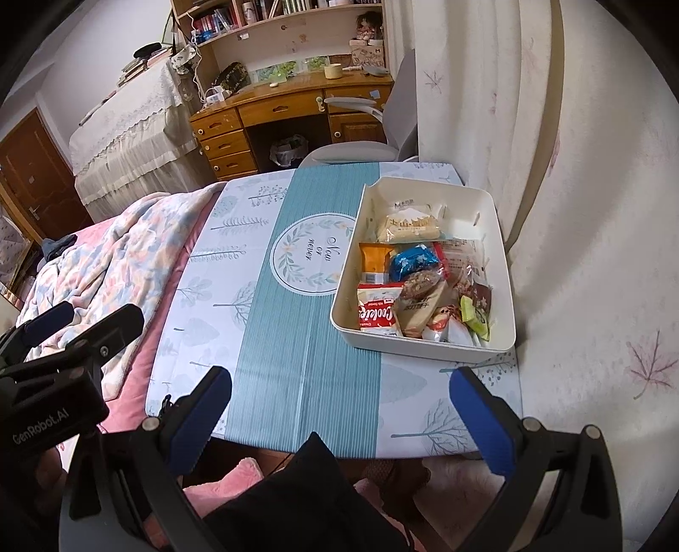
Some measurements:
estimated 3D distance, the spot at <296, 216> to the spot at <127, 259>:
75.2 centimeters.
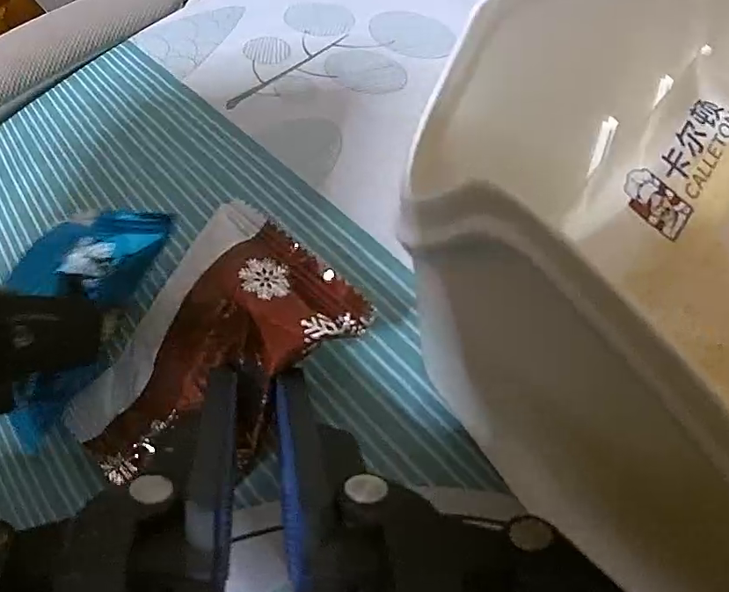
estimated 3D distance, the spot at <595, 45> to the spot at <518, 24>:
3.2 centimeters.
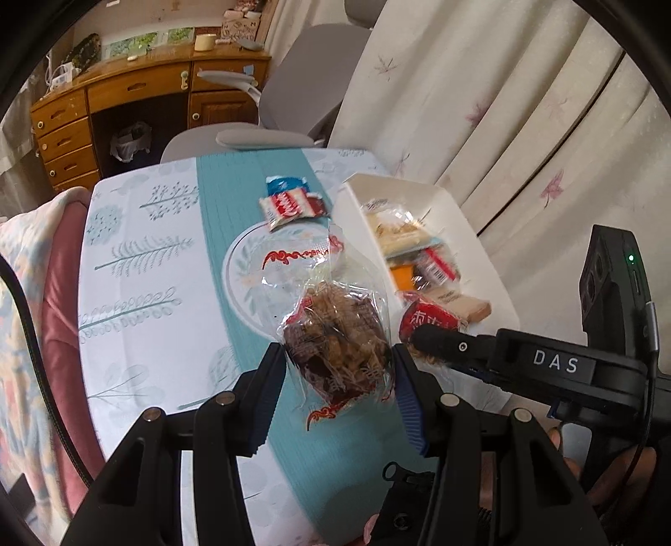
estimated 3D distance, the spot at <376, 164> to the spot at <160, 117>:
133.9 centimeters.
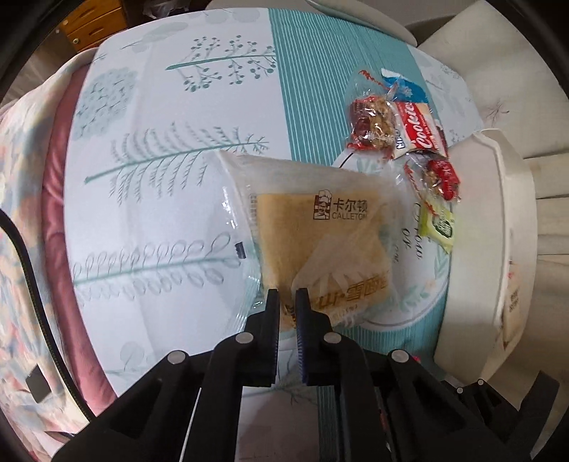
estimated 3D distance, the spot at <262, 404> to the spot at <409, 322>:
17.0 centimeters.
